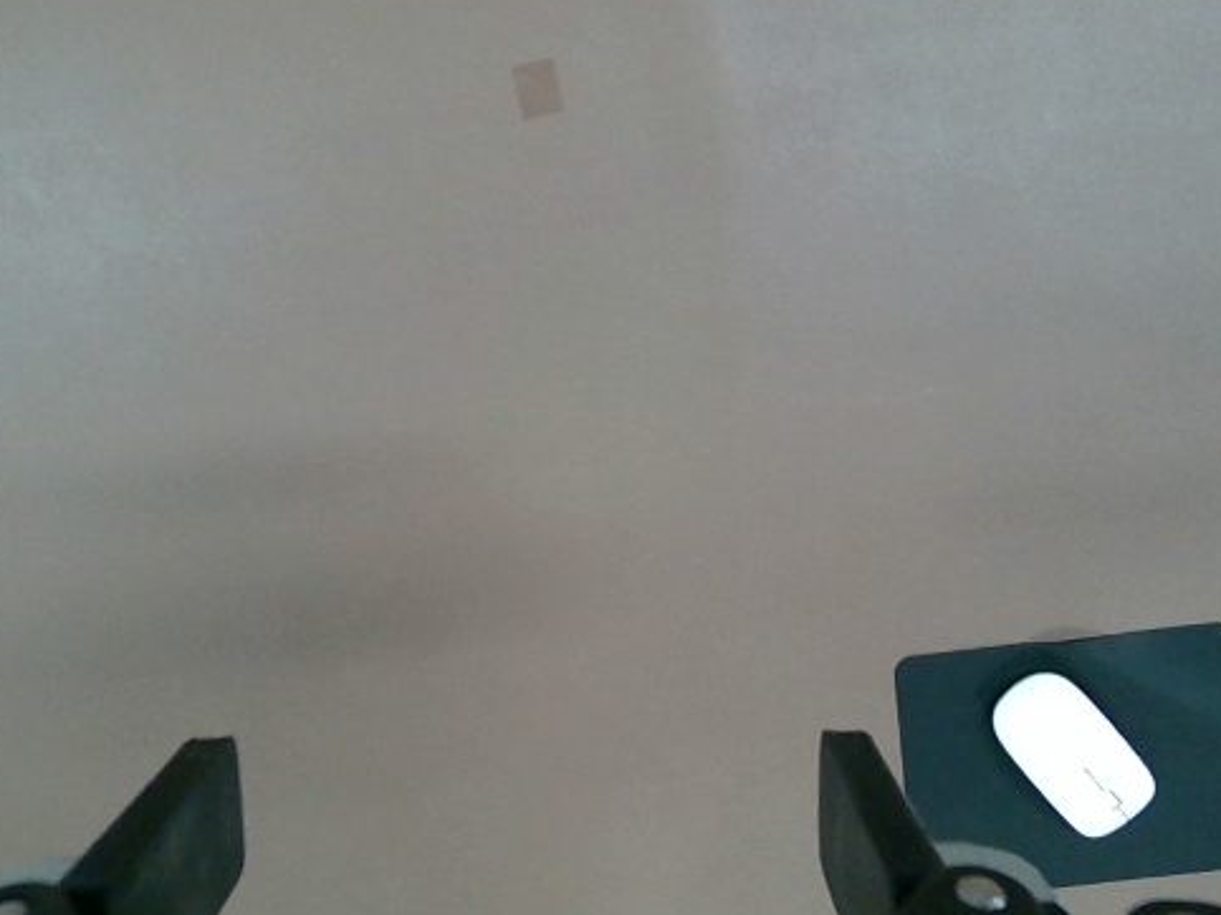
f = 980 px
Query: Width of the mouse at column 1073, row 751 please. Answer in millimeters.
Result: 57
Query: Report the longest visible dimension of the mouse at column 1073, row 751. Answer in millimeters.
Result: 107
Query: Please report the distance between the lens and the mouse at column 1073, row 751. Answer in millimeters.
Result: 567
